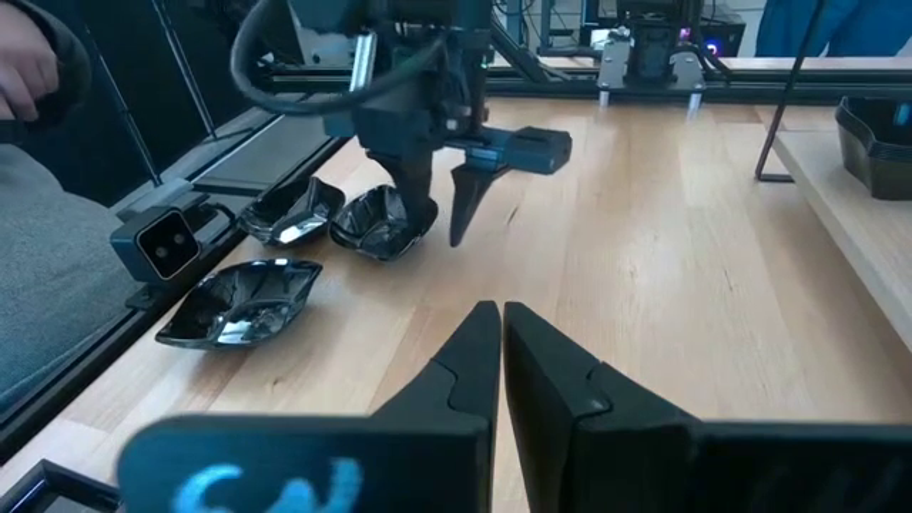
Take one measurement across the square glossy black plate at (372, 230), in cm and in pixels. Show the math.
True size ≈ 6.8 cm
Opposite edges: (345, 207), (422, 236)
Apparent size = √((422 − 345)² + (236 − 207)²) = 82 px
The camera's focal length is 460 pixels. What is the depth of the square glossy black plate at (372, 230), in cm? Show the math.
Depth = focal length × true size / apparent size = 460 × 6.8 / 82 = 38.1 cm
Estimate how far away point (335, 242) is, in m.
0.364
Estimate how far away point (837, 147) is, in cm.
36.5
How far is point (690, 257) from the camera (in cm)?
35.2
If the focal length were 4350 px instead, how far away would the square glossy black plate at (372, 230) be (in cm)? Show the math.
Depth = focal length × true size / apparent size = 4350 × 6.8 / 82 = 360.7 cm
